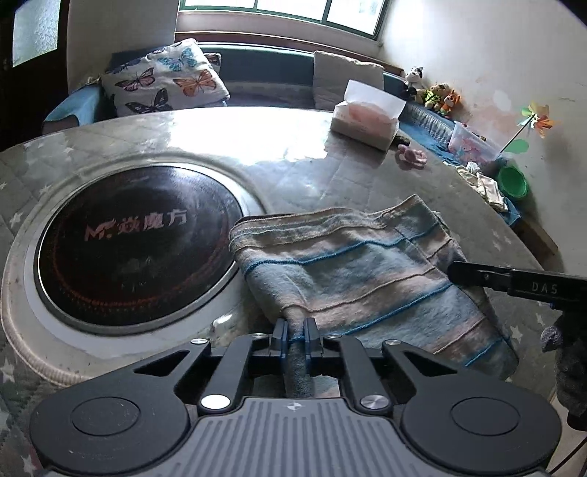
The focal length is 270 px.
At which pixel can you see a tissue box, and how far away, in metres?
[365, 118], 0.458 metres

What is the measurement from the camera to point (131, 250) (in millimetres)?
219

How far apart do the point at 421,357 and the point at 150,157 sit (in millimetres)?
384

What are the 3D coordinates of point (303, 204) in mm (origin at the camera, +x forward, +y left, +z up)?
(304, -9, 59)

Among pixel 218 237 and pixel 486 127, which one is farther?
pixel 486 127

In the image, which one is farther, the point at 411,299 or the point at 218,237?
the point at 218,237

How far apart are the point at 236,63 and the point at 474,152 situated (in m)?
1.672

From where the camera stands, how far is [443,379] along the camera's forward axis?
6.4cm

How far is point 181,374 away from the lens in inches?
2.80

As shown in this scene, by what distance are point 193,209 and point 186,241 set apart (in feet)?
0.153

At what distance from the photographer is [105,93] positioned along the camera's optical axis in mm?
996

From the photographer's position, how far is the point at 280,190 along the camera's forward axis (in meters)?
0.315

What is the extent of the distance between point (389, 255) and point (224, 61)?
176.5 centimetres

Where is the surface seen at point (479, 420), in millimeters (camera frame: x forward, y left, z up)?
(45, -44, -39)

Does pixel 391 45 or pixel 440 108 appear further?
pixel 391 45

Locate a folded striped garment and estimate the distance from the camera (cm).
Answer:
(352, 264), 21.0 cm

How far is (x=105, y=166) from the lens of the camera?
0.964 ft

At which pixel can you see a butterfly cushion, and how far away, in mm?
[164, 83], 1075 mm

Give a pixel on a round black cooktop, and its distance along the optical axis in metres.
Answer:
(135,242), 0.226 metres

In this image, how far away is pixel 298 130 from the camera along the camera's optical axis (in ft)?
1.519

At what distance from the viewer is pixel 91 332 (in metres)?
0.158
